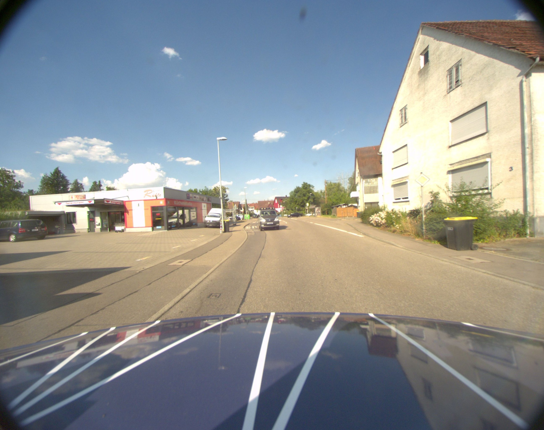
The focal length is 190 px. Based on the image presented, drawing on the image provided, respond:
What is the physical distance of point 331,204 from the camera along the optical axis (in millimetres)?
46725

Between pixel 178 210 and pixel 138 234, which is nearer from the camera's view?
pixel 138 234

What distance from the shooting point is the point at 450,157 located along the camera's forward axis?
10.5 m

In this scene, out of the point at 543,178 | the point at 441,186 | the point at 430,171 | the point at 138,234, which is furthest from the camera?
the point at 138,234

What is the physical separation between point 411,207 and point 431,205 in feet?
8.41

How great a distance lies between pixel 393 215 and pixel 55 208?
3490cm

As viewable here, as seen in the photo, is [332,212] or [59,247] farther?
[332,212]

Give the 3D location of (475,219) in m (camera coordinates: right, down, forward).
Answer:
(7.91, 0.09, 7.48)

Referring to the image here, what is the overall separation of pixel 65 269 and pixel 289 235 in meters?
11.8

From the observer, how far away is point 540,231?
281 inches

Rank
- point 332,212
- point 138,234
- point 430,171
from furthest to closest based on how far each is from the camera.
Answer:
1. point 332,212
2. point 138,234
3. point 430,171

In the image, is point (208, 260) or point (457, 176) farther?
point (457, 176)

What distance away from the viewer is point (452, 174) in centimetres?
1037

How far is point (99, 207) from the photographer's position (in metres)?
21.4

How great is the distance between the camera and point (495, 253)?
640cm

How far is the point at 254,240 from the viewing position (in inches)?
486

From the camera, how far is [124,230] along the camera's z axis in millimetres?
19076

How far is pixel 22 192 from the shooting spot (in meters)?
61.5

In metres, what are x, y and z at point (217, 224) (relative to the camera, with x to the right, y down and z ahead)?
(-6.58, 0.83, 22.45)

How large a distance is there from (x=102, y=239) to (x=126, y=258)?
32.7ft

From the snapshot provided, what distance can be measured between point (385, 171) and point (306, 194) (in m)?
54.0

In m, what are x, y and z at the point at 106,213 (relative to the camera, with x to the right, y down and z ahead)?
(-19.31, -0.46, 22.13)

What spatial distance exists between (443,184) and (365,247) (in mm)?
6646
